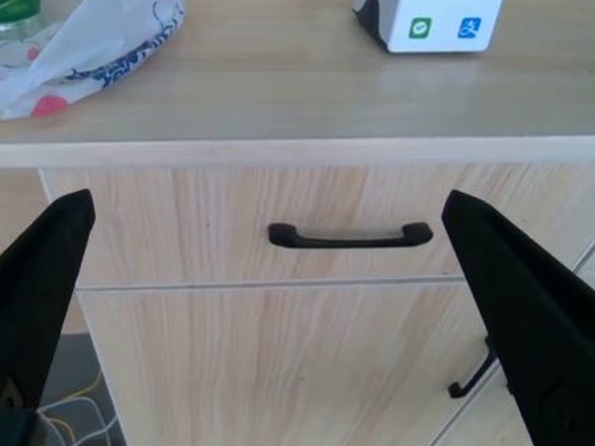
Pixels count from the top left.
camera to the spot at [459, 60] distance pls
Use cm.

43.3 cm

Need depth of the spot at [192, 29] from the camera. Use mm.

434 mm

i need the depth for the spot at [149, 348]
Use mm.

454 mm

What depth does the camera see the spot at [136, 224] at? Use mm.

339 mm

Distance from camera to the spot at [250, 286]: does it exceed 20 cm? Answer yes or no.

Yes

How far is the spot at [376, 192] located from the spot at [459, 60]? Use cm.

17.0 cm

